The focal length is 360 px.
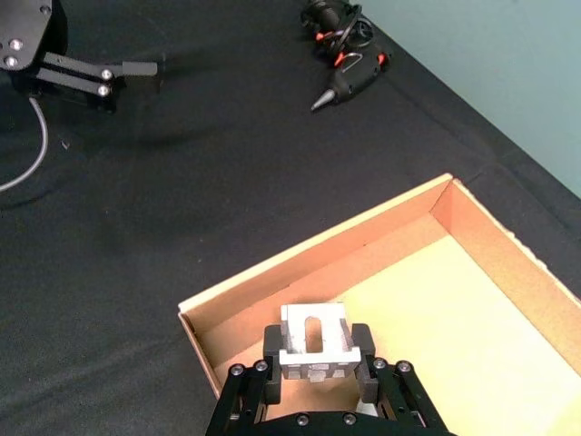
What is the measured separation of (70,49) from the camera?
35.0 cm

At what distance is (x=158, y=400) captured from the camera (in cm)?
19.4

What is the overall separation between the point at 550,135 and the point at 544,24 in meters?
0.10

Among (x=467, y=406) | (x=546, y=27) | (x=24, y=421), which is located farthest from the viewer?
(x=546, y=27)

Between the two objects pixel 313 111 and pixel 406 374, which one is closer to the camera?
pixel 406 374

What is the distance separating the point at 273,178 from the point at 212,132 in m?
0.07

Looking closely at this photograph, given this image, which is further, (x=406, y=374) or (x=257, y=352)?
(x=257, y=352)

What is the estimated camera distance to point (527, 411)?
0.21 meters

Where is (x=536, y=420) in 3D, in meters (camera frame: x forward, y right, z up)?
(0.206, 0.144, -0.117)

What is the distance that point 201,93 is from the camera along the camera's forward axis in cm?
33.5

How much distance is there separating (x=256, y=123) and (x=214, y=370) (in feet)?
0.68

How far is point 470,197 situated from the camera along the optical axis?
0.25 meters

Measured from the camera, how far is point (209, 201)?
269mm

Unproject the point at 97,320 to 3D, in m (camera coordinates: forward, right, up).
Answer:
(0.213, -0.116, -0.061)

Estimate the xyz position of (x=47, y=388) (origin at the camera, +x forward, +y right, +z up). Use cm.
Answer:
(19.1, -13.1, -9.2)

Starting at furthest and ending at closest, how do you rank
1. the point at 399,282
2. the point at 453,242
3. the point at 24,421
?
the point at 453,242 > the point at 399,282 > the point at 24,421

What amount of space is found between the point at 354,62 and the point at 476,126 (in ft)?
0.44

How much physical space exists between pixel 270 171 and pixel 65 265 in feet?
0.52

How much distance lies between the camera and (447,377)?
0.21 metres

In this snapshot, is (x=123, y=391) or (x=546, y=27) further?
(x=546, y=27)

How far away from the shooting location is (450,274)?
0.830 ft

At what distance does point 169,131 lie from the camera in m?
0.30

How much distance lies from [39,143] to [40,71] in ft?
0.40
